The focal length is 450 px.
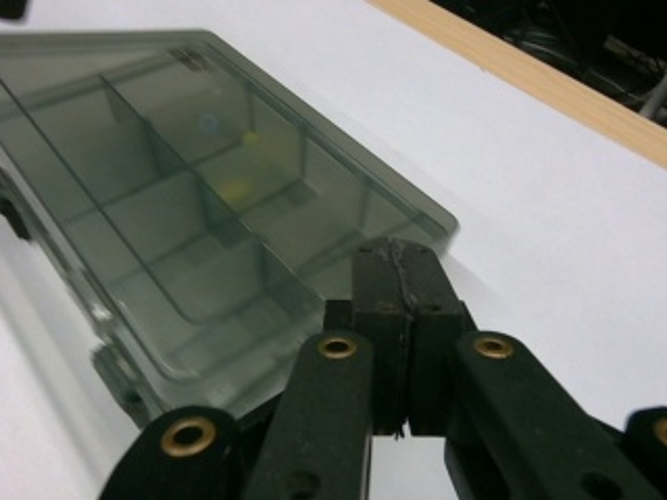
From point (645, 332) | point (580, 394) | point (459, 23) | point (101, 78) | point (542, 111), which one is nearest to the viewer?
point (580, 394)

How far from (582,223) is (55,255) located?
0.268 m

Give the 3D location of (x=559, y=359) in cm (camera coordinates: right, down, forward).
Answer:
(10.7, 5.1, 20.8)

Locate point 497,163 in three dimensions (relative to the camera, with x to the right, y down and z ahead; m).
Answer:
(0.107, -0.056, 0.290)

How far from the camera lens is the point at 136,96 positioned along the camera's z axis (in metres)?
0.238

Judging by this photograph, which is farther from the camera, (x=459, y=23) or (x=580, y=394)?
(x=459, y=23)

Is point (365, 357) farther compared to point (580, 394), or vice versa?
point (580, 394)

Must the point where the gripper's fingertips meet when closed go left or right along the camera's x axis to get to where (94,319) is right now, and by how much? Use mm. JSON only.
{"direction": "left", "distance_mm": 95}

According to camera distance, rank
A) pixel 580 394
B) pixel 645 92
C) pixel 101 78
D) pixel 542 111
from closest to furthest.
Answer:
pixel 580 394
pixel 101 78
pixel 542 111
pixel 645 92

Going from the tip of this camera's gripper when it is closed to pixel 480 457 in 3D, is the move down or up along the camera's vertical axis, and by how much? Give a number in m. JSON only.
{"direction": "down", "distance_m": 0.024}

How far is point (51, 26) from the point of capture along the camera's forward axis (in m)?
0.349

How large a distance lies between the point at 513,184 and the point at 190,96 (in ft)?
0.643

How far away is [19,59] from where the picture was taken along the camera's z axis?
0.819ft

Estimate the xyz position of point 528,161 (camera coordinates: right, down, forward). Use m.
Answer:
(0.129, -0.059, 0.294)

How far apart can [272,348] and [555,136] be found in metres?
0.263

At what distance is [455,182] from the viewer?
277 mm

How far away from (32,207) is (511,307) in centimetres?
22.0

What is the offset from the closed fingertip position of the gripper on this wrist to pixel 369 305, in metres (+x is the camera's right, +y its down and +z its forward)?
(-0.007, 0.002, -0.029)

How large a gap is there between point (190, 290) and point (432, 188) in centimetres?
16.1

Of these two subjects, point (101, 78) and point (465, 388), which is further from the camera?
point (101, 78)

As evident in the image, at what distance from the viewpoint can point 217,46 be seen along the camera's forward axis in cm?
27.2

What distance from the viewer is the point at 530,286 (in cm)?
23.2

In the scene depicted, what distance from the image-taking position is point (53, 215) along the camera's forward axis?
0.183 m

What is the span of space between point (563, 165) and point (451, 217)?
5.72 inches

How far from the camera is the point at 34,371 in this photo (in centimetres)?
18.8

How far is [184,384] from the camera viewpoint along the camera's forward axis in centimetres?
14.2

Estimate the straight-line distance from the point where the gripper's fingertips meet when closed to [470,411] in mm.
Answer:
48
